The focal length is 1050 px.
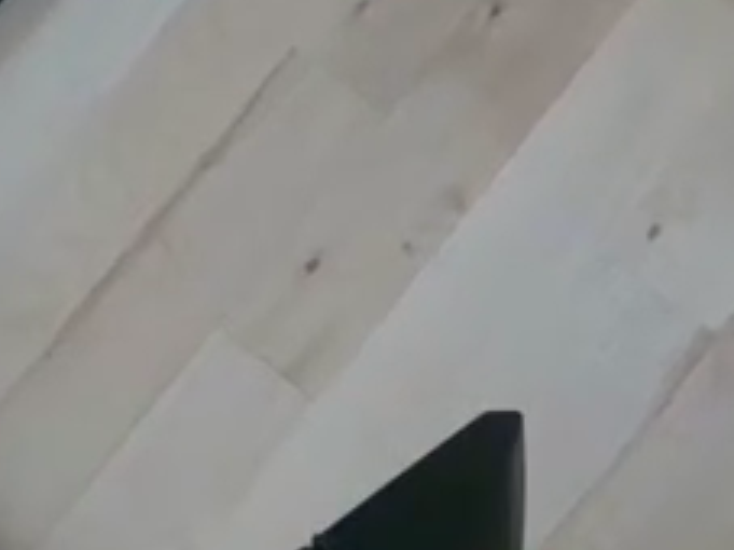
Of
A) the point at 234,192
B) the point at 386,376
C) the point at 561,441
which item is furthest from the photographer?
the point at 234,192

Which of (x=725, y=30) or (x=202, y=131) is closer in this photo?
(x=725, y=30)

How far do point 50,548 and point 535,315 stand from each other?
180 mm

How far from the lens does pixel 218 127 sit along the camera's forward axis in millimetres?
399

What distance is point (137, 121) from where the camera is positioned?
411 millimetres

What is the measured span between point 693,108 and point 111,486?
0.766 feet

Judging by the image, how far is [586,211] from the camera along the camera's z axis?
1.127 ft

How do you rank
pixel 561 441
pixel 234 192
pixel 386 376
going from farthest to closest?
1. pixel 234 192
2. pixel 386 376
3. pixel 561 441

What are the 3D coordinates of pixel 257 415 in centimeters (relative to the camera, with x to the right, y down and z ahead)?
(-3.4, 4.7, 36.6)

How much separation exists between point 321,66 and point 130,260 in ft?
0.316

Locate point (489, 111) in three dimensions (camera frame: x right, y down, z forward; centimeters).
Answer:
(4.3, -5.7, 36.4)

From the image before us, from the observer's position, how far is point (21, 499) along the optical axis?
1.273ft

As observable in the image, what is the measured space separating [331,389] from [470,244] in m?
0.067

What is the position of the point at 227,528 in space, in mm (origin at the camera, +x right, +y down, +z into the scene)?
(-43, 83, 359)

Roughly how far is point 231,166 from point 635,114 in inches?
5.71

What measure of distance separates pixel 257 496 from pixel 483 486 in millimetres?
282

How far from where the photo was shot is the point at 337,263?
0.370 metres

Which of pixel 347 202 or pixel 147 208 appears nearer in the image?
pixel 347 202

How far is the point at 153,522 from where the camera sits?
36.9 centimetres

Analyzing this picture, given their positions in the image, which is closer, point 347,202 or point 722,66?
point 722,66

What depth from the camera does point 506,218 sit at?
353 millimetres

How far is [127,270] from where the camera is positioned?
0.396 m

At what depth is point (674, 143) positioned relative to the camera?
339 mm
